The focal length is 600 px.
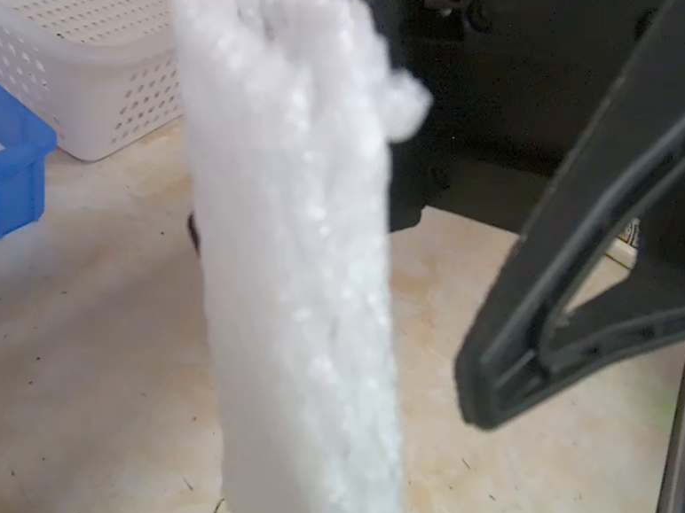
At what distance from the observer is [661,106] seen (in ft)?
0.30

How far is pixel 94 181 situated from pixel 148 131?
5.9cm

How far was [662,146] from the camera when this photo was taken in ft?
0.29

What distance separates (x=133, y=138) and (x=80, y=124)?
5.7 cm

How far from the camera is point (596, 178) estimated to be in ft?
0.29

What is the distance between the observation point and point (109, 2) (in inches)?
22.27

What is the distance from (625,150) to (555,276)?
0.02 meters

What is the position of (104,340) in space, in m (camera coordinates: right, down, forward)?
(-0.130, 0.043, 0.333)

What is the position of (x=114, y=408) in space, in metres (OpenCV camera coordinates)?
(-0.115, 0.072, 0.308)

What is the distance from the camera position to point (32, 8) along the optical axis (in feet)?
1.71

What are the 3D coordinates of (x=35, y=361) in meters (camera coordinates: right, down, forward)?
(-0.157, 0.051, 0.314)

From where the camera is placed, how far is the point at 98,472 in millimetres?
285

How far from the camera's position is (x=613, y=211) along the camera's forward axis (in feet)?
0.30

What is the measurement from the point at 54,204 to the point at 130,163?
0.07 meters

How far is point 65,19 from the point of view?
525 millimetres

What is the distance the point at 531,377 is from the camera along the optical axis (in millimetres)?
91
